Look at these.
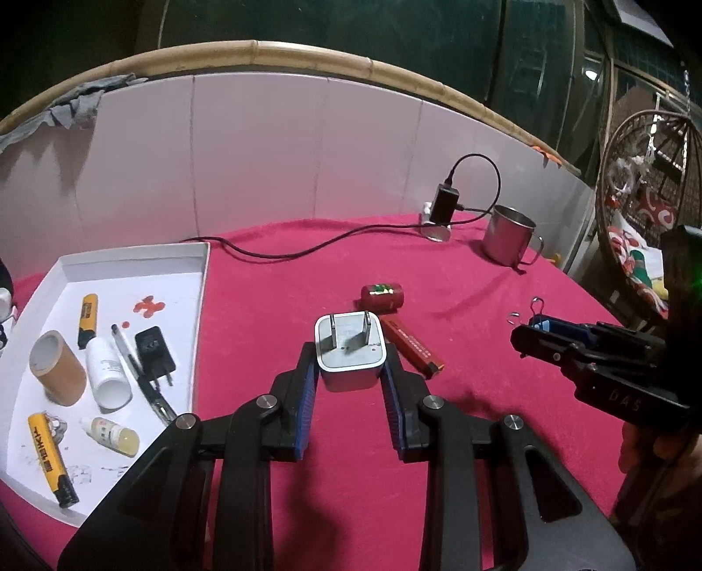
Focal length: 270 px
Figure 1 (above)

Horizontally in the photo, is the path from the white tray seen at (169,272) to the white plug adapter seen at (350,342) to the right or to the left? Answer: right
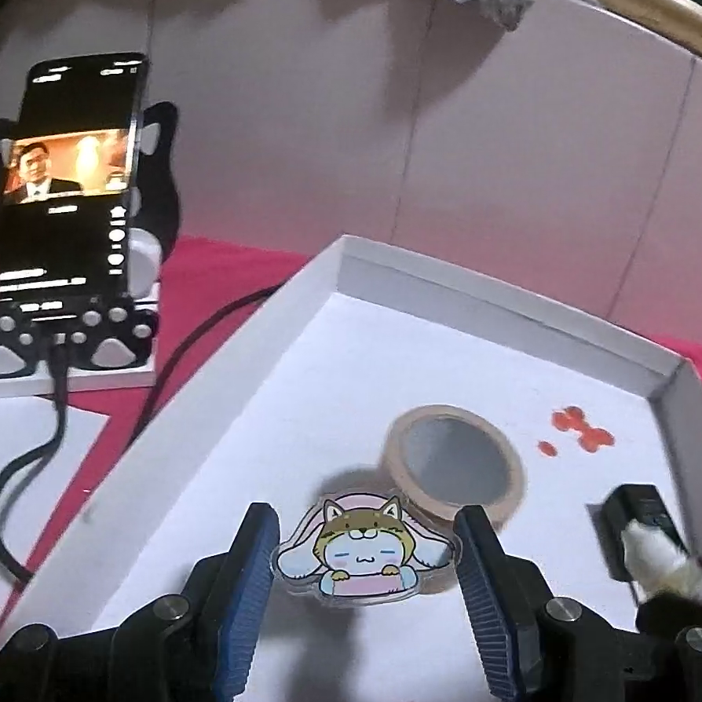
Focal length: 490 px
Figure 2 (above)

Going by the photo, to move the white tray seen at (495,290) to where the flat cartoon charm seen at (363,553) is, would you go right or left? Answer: left
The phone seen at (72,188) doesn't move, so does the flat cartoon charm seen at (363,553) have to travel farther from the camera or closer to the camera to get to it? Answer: farther
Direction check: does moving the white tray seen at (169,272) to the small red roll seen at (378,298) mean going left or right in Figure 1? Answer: right
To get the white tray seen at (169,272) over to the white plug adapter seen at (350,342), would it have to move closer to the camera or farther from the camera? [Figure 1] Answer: closer
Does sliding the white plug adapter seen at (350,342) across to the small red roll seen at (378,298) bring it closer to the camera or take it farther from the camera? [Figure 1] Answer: farther
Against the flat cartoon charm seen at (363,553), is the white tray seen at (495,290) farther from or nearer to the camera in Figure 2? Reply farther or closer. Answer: farther
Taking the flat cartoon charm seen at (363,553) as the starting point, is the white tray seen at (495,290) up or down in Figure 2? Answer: up
